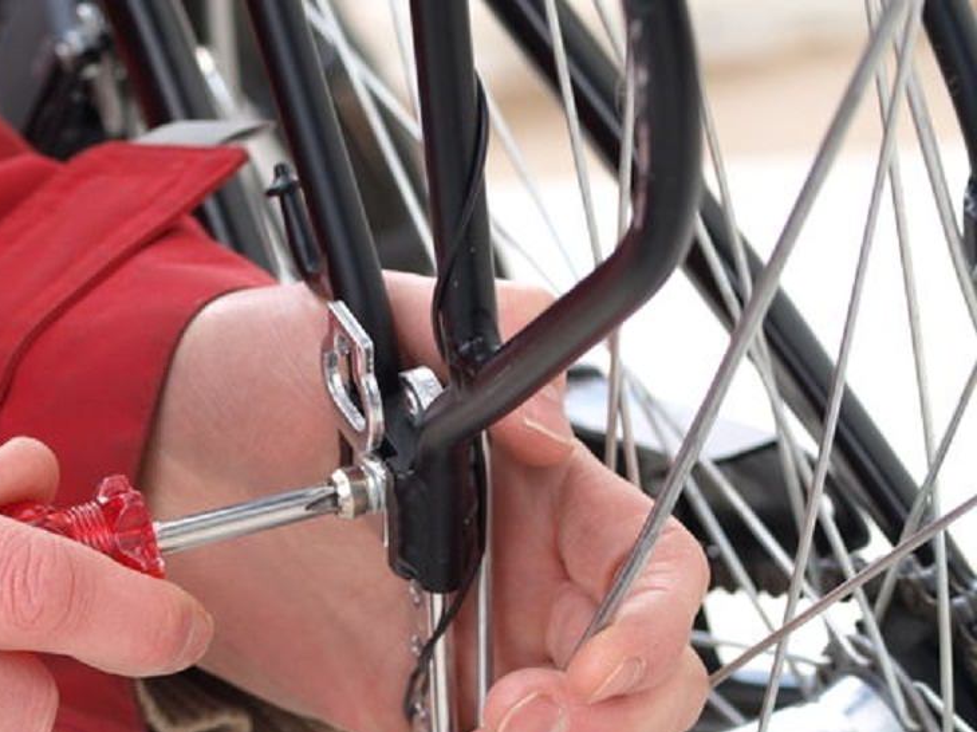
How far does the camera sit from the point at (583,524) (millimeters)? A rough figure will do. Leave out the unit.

620

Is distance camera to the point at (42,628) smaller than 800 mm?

Yes

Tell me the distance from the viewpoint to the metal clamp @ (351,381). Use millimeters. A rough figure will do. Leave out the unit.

603

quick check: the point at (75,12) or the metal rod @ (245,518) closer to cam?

metal rod @ (245,518)

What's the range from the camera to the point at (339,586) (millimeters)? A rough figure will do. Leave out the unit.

706

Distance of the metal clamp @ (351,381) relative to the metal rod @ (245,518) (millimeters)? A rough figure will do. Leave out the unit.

39

